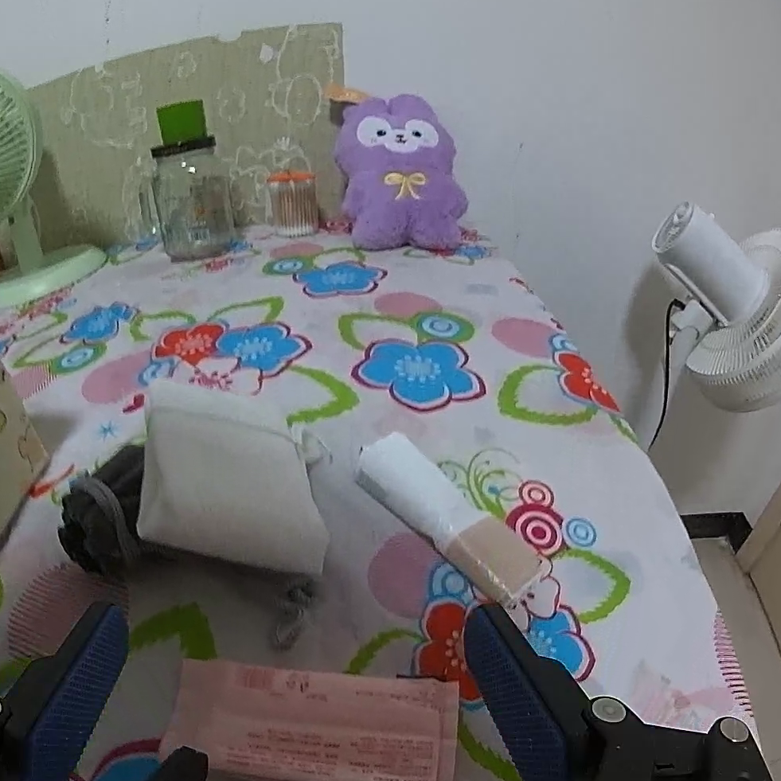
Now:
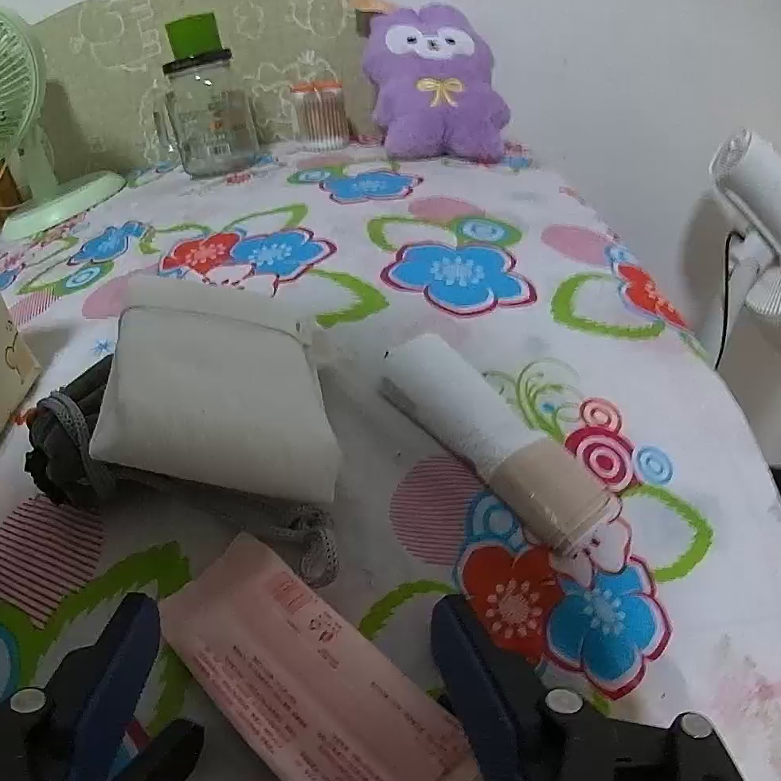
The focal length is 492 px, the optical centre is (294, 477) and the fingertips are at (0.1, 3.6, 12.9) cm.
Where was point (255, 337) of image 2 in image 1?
[260, 440]
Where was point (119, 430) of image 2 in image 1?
[166, 519]
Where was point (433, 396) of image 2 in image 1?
[400, 485]
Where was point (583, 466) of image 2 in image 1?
[521, 537]
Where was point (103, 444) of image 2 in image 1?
[150, 529]
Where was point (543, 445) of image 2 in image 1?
[488, 522]
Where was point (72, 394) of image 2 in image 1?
[104, 479]
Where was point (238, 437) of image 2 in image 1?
[254, 523]
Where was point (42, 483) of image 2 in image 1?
[76, 554]
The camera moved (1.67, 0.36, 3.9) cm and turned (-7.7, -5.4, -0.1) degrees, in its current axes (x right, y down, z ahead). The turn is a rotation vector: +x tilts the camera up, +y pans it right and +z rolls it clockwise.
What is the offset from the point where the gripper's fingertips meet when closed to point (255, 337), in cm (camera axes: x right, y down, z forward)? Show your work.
In image 1: (260, 440)
Lens distortion: small
With the camera's turn undone = (260, 440) rotated by (7.7, 5.4, 0.1) degrees = (306, 372)
Disparity in x = 306 - 255 = 51 px
Pixels from centre = 306 - 294 = 12 px
Depth = (focal length * move right - pixels from centre * move ahead) / disparity = (492 * 1.67 - 12 * 3.9) / 51 = (821.64 - 46.8) / 51 = 774.84 / 51 = 15.2 cm
Right of the camera = (x - centre x) * depth / focal length = (255 - 294) * 15.2 / 492 = -1.2 cm
Down from the camera = (y - centre y) * depth / focal length = (337 - 477) * 15.2 / 492 = -4.3 cm
Offset = (right, down, depth) - fingertips = (-1.2, -4.3, 15.2) - (0.1, 3.6, 12.9) = (-1.3, -7.9, 2.3) cm
Between the fingers? no
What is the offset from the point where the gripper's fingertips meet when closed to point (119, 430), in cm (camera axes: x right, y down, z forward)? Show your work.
In image 1: (166, 519)
Lens distortion: small
With the camera's turn undone = (166, 519) rotated by (7.7, 5.4, 0.1) degrees = (215, 452)
Disparity in x = 215 - 119 = 96 px
Pixels from centre = 215 - 294 = -79 px
Depth = (focal length * move right - pixels from centre * move ahead) / disparity = (492 * 1.67 - (-79) * 3.9) / 96 = (821.64 - (-308.1)) / 96 = 1129.74 / 96 = 11.8 cm
Right of the camera ~ -4.4 cm
Down from the camera ~ -1.2 cm
Offset = (right, down, depth) - fingertips = (-4.4, -1.2, 11.8) - (0.1, 3.6, 12.9) = (-4.5, -4.8, -1.1) cm
Between the fingers? no
